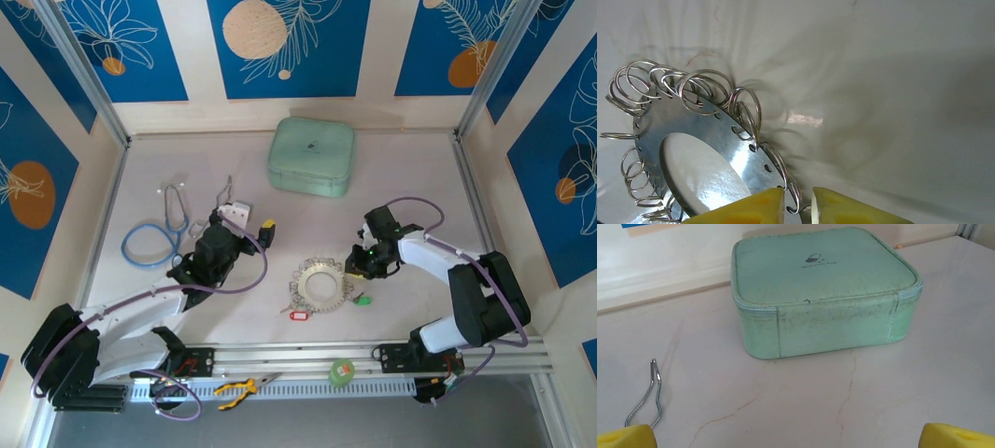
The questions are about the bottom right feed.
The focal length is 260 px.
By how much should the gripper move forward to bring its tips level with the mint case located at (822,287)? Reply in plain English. In the gripper's forward direction, the gap from the tips to the mint case located at (822,287) measures 267 millimeters.
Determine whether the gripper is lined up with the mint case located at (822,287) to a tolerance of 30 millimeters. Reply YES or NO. NO
